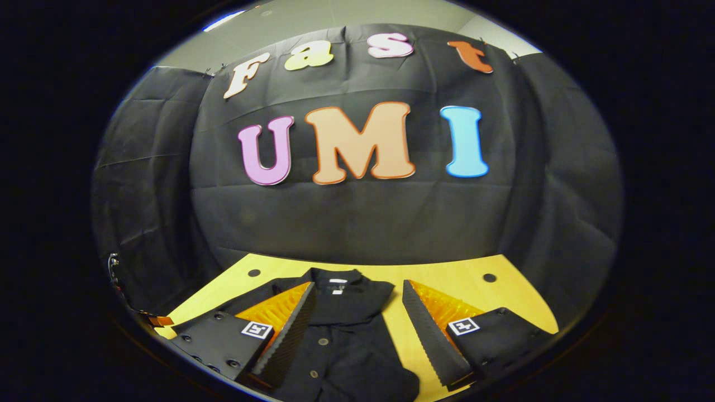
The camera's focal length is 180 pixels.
shirt pixel:
column 341, row 340
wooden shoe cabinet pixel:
Not found
distance from point column 457, row 155 to the table located at column 447, row 279 (meters):
0.476
